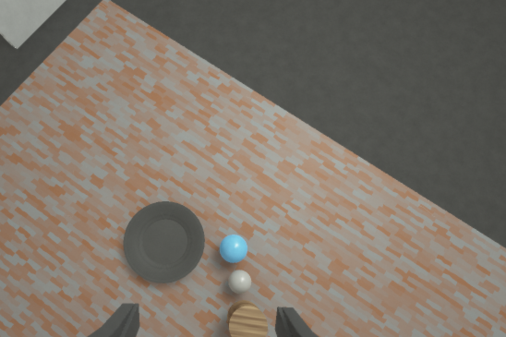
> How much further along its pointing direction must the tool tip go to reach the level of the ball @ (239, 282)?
26.3 cm
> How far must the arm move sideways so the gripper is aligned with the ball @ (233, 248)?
3.5 cm to the right
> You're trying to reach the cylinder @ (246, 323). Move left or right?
right
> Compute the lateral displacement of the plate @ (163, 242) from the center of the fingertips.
8.6 cm to the left
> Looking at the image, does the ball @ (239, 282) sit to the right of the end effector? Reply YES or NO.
YES
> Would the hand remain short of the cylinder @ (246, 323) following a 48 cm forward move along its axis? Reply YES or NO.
NO
